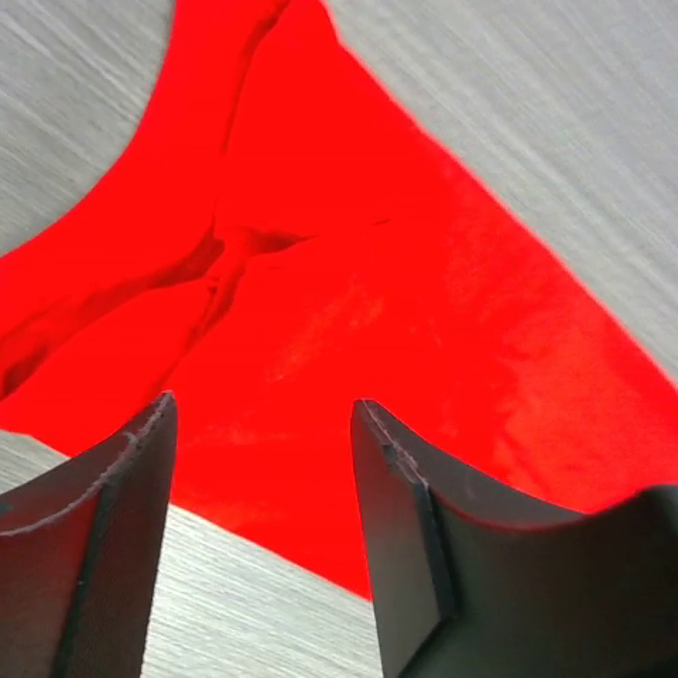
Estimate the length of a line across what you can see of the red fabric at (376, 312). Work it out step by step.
Actual size ≈ 22.9 cm
Edge pixels: (175, 501), (495, 202)
Size in the image = sqrt((495 - 175)^2 + (501 - 202)^2) = 438 px
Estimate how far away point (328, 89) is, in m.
0.264
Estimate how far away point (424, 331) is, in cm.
29.5
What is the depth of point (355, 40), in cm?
27.0
